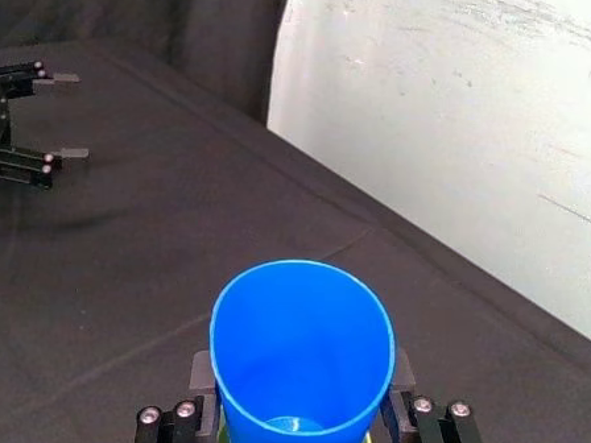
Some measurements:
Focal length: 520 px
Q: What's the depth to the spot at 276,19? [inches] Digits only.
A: 33
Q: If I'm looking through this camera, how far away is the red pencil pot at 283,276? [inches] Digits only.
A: no red pencil pot in this image
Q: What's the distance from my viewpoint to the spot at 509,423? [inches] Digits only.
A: 13
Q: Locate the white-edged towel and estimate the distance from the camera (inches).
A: not visible
